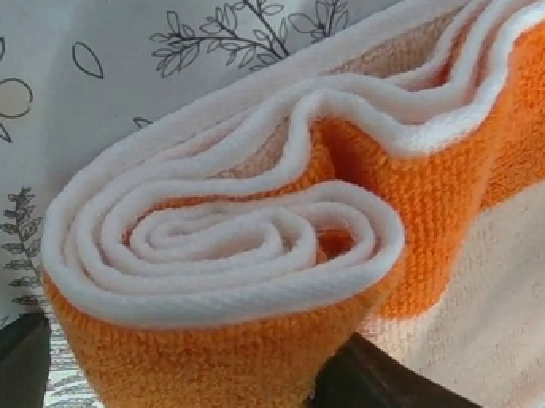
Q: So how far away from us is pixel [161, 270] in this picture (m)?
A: 0.110
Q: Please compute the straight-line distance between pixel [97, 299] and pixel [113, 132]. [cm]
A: 3.4
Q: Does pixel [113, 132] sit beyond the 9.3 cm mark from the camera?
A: Yes.
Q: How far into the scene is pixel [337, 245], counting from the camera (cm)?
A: 12.0
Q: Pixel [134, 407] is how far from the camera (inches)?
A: 4.6
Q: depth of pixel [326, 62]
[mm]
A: 132
